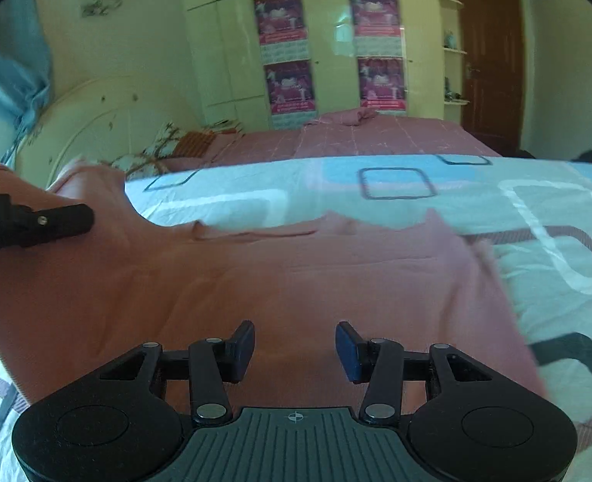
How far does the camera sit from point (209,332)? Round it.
7 inches, roughly.
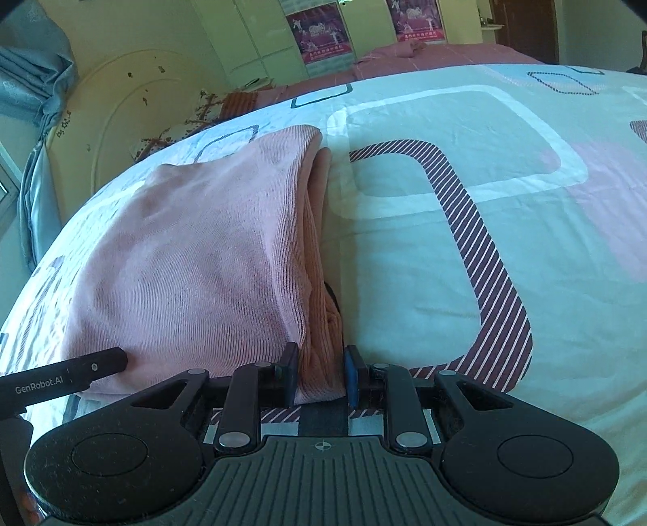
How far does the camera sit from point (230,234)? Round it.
7 inches, roughly.
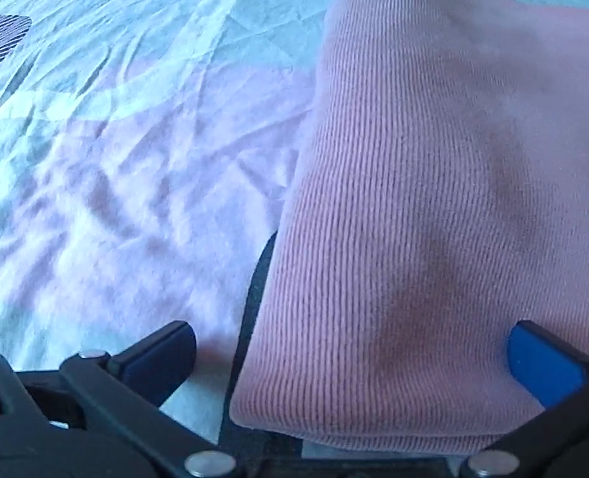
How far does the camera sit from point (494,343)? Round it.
5 inches, roughly.
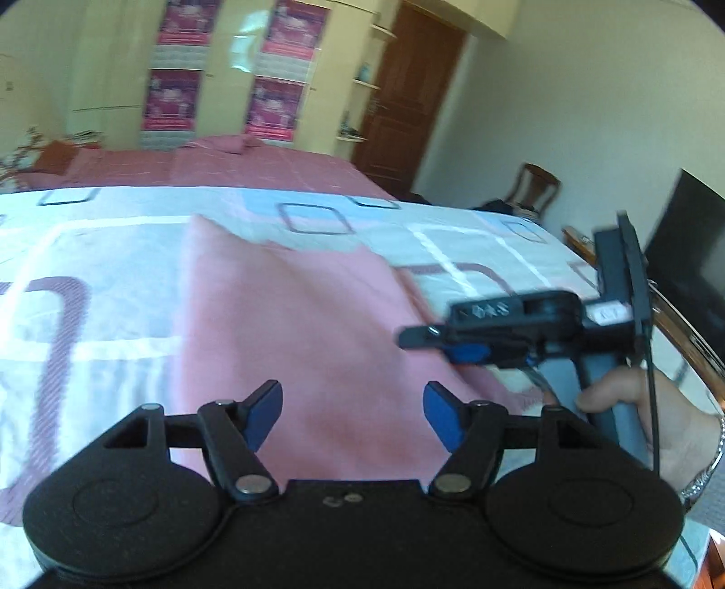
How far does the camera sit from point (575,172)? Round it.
74 inches, roughly.
